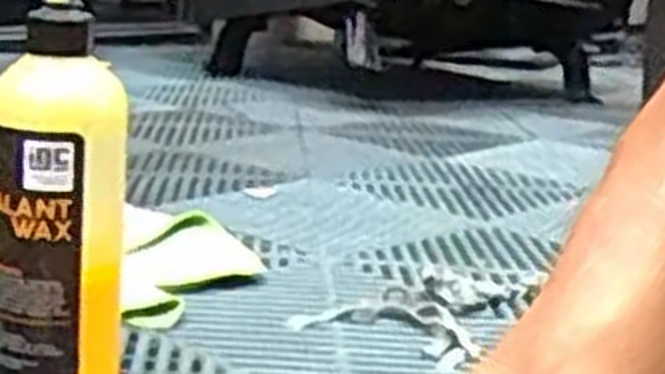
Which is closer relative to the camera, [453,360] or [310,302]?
[453,360]

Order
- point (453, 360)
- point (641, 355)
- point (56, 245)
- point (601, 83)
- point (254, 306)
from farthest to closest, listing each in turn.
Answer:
point (601, 83) > point (254, 306) > point (453, 360) > point (56, 245) > point (641, 355)

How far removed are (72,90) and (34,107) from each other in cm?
1.9

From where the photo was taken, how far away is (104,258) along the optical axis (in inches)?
22.26

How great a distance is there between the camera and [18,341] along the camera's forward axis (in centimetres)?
55.4

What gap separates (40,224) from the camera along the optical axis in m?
0.54

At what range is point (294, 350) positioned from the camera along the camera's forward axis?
70.3cm

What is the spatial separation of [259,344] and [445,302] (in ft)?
0.45

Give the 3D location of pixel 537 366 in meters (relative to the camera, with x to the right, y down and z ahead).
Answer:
(0.043, 0.038, 0.261)

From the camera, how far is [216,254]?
2.723 ft

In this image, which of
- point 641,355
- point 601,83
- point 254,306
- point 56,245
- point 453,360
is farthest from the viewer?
point 601,83

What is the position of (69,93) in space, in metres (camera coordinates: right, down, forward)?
(-0.119, -0.042, 0.545)

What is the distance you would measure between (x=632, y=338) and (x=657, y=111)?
0.06m

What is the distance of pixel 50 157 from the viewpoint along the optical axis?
53.4 cm

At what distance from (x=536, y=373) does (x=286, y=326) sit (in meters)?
0.48

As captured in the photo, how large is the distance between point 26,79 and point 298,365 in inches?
9.08

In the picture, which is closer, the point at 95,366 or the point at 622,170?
the point at 622,170

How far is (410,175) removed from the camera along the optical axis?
1188 mm

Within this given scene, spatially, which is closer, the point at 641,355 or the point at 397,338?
the point at 641,355

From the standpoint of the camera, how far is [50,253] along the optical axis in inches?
21.36

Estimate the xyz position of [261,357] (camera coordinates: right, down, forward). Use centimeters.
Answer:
(-4.0, 9.6, 69.0)

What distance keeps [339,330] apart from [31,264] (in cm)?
24.2

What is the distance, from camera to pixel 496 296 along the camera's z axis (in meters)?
0.81
